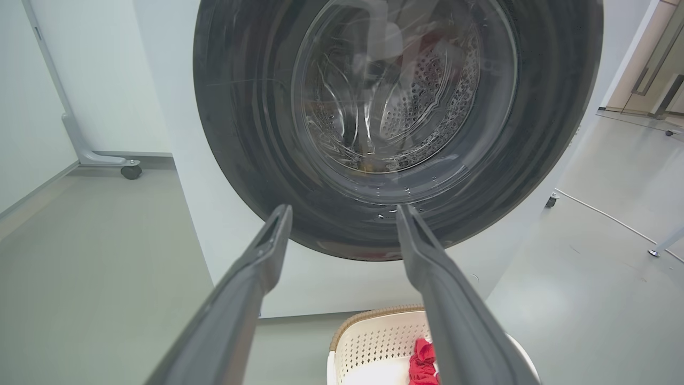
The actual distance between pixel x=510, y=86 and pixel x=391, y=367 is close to 0.52 m.
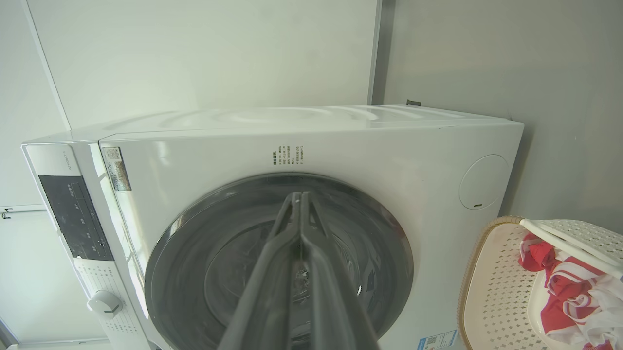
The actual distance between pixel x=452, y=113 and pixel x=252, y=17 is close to 0.70 m.
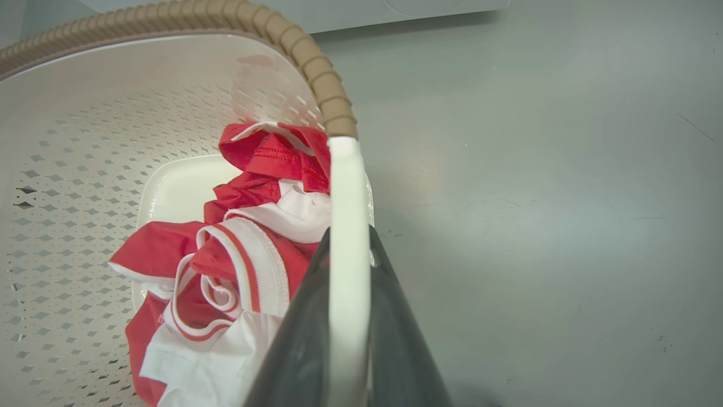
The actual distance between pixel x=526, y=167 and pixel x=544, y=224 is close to 0.06 m.
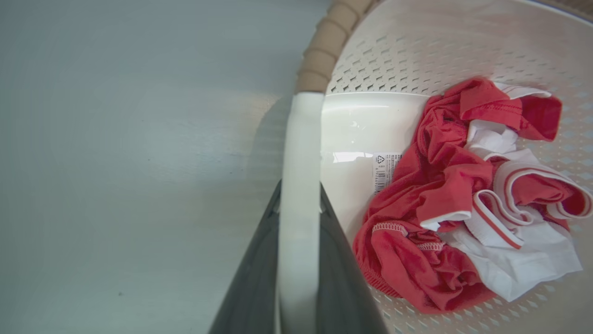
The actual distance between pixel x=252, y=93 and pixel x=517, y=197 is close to 0.24 m.
